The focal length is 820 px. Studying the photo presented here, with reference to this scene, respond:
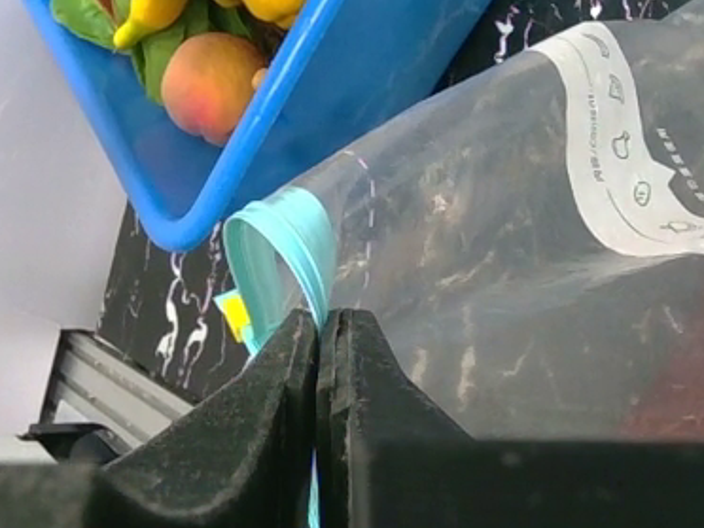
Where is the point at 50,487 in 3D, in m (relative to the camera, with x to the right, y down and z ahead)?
(-0.014, 0.010, 0.039)

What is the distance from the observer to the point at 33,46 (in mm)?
695

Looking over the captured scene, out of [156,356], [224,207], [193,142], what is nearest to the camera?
[224,207]

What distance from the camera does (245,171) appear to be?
0.405 m

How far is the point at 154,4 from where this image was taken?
1.734 ft

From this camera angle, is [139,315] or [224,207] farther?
[139,315]

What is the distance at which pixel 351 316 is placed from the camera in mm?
142

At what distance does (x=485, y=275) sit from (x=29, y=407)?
68.5cm

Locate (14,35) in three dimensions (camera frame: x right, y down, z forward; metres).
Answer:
(-0.283, -0.192, 0.684)

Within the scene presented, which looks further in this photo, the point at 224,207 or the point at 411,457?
the point at 224,207

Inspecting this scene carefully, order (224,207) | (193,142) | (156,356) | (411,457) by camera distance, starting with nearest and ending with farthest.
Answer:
(411,457), (224,207), (193,142), (156,356)

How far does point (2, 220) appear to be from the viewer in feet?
2.338

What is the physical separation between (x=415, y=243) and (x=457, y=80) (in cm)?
32.5

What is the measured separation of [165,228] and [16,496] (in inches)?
16.27

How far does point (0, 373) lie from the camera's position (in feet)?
2.432

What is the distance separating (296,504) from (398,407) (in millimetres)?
24

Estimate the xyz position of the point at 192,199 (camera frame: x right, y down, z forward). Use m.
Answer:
(-0.092, -0.037, 0.472)

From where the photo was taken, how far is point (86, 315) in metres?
0.782

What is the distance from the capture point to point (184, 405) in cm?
62.7

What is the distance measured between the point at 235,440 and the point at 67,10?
568 mm

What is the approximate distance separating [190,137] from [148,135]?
30 millimetres

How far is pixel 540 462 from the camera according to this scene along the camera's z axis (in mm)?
34
